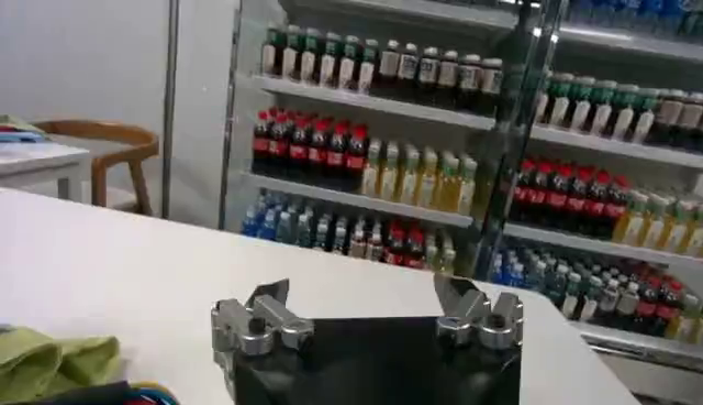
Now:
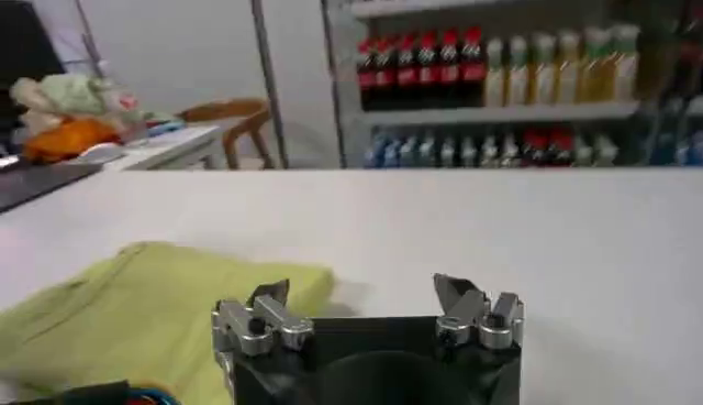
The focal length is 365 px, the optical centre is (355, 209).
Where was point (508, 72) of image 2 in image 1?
[382, 169]
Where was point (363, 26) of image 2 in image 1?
[270, 96]
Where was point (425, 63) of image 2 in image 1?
[317, 143]
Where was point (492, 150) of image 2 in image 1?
[361, 232]
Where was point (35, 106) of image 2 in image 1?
out of view
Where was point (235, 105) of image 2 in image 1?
[120, 130]
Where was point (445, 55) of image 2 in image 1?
[334, 141]
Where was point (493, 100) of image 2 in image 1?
[368, 190]
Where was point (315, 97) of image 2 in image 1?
[211, 145]
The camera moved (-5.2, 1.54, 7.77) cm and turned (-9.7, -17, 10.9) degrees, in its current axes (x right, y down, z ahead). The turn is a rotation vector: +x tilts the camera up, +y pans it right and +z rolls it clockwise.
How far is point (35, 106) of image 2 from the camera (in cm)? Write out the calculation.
In image 1: out of view, so can't triangulate
Estimated depth ≈ 95.3 cm
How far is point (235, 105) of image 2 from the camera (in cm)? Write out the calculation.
In image 1: (120, 130)
Lens distortion: small
Corrected for the turn = (120, 130) rotated by (9.7, 17, -10.9) degrees = (231, 111)
Disparity in y = 111 - 105 = 6 px, too small to triangulate
Estimated depth ≈ 186.7 cm
